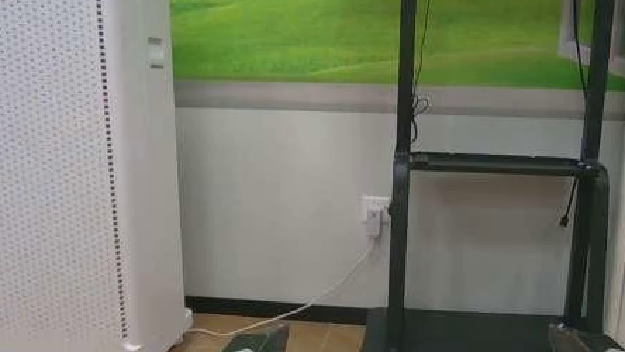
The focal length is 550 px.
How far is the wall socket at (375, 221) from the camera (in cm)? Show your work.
True size ≈ 12.6 cm
Edges: (375, 196), (375, 237)
Size in pixels = 237 − 196 = 41 px
Distance = focal length × true size / size in pixels = 550 × 12.6 / 41 = 169.0 cm
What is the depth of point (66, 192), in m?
1.235
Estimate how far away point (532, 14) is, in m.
1.546
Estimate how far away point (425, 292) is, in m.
1.762
